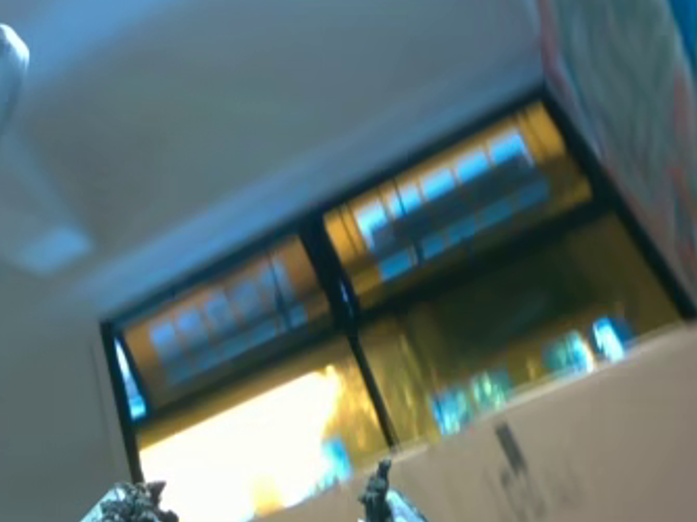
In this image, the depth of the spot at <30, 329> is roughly 354.3 cm.
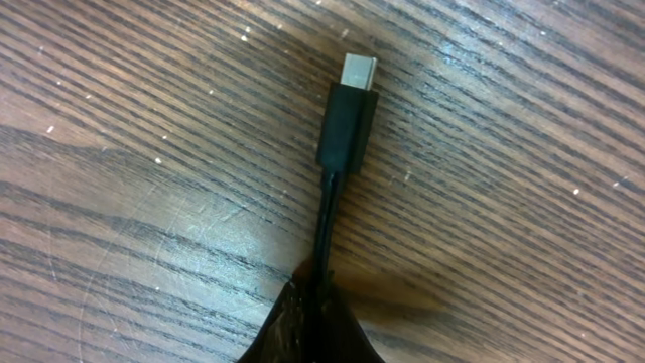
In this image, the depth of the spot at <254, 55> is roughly 8.4 cm.
